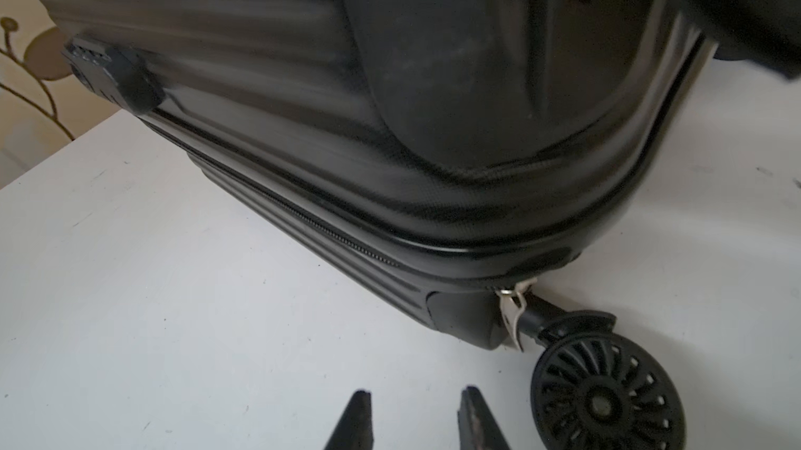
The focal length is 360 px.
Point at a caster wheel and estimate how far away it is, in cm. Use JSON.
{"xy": [606, 406], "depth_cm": 14.9}
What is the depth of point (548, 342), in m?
0.167
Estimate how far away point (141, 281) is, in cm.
29.5
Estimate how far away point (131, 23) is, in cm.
14.3
